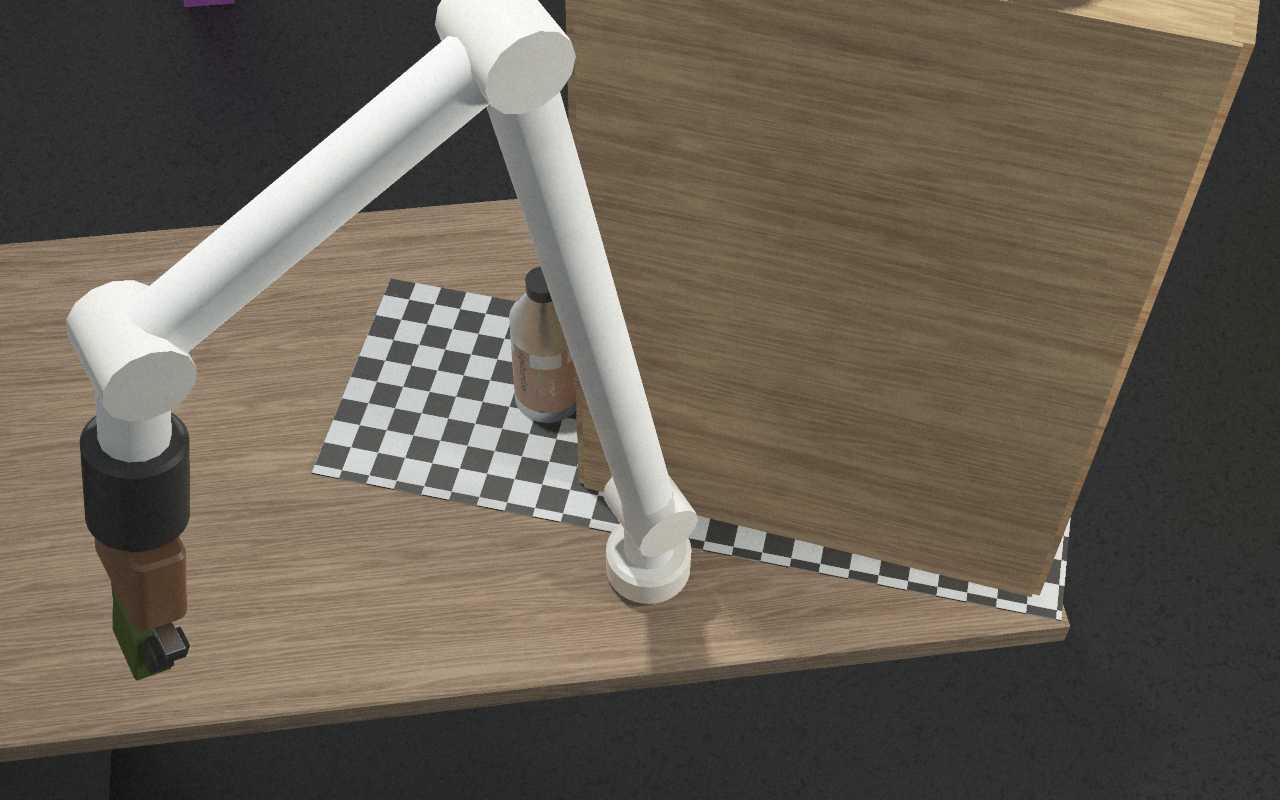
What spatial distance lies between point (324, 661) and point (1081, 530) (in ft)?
4.736

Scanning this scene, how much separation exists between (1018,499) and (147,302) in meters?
0.715

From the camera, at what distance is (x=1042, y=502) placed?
1.368 meters

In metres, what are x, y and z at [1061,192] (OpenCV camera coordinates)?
(0.268, -0.132, 1.107)

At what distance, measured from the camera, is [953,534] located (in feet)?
4.712

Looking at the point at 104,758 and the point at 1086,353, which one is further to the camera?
the point at 104,758

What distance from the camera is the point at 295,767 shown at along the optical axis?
231.7cm

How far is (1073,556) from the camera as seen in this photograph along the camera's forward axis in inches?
99.57

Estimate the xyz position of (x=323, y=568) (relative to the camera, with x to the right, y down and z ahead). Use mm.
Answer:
(-270, 144, 1487)

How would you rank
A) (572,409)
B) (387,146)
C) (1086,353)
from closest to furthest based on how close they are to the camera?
(387,146) < (1086,353) < (572,409)

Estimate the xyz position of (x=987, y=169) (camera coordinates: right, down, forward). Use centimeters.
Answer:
(22.1, -14.7, 110.9)

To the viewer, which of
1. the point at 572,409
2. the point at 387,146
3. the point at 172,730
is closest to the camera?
the point at 387,146

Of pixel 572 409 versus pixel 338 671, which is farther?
pixel 572 409

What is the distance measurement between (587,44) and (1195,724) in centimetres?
162.5

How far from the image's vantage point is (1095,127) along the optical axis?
105.8cm

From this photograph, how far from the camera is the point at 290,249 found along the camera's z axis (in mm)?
957

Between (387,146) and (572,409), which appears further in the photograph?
(572,409)

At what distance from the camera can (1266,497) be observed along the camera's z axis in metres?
2.595

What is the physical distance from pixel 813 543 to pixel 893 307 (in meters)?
0.330

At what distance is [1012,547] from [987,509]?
0.053 metres

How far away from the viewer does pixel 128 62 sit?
3.121 meters

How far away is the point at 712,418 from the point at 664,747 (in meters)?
1.042

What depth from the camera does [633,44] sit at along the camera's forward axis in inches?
43.69
